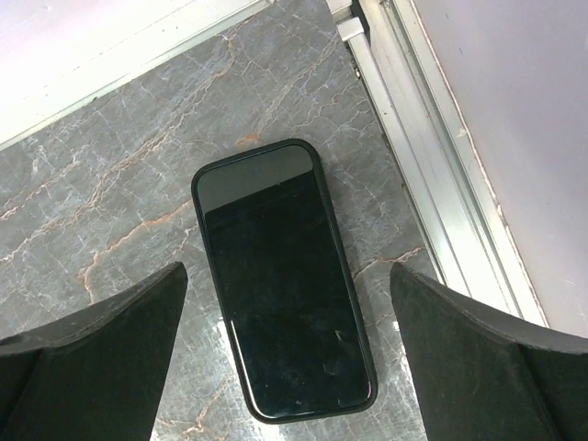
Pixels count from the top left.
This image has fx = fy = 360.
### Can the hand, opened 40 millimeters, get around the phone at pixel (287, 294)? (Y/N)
N

